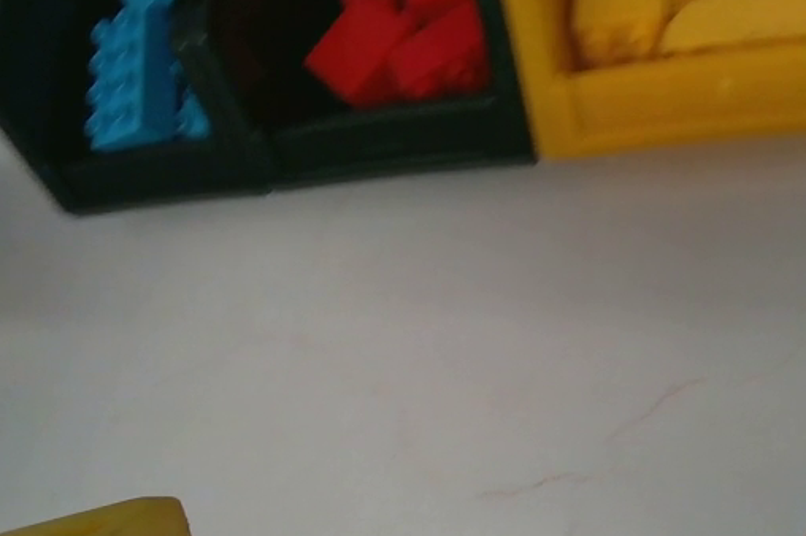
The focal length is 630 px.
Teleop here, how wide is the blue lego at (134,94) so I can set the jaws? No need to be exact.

It's about 4 cm across.

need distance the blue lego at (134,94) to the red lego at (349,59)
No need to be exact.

Somewhere around 11 cm.

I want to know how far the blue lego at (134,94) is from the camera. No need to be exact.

Somewhere near 28 cm.

